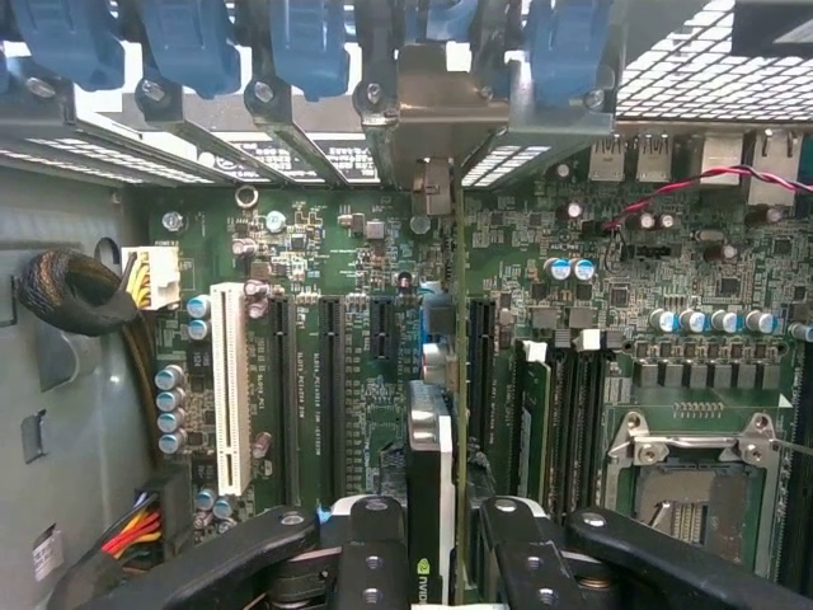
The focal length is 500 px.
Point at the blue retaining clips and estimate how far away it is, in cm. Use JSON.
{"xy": [306, 45], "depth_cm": 7.8}
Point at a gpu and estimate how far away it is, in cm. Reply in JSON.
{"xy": [430, 470], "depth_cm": 12.3}
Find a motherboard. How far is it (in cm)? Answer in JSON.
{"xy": [343, 254], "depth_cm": 20.5}
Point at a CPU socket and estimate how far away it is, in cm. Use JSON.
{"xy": [686, 477], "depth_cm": 21.6}
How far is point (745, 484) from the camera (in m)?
0.22
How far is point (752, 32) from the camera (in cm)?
7.1
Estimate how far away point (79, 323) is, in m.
0.15
